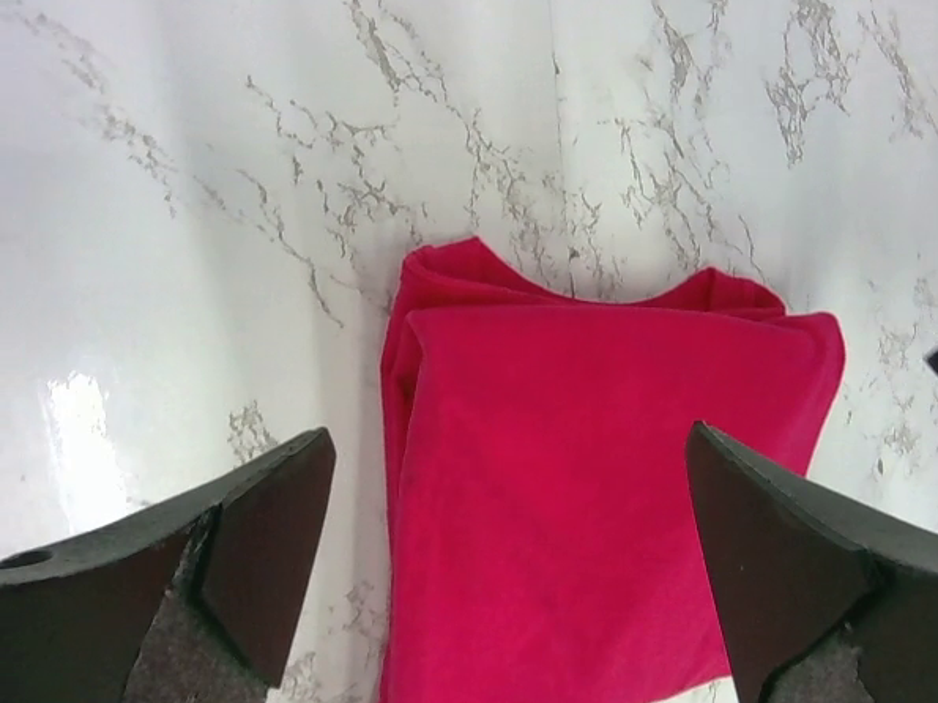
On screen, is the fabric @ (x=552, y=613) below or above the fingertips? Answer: Below.
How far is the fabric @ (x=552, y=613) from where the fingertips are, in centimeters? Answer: Roughly 16.4 cm.
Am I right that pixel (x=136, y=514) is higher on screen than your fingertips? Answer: No.
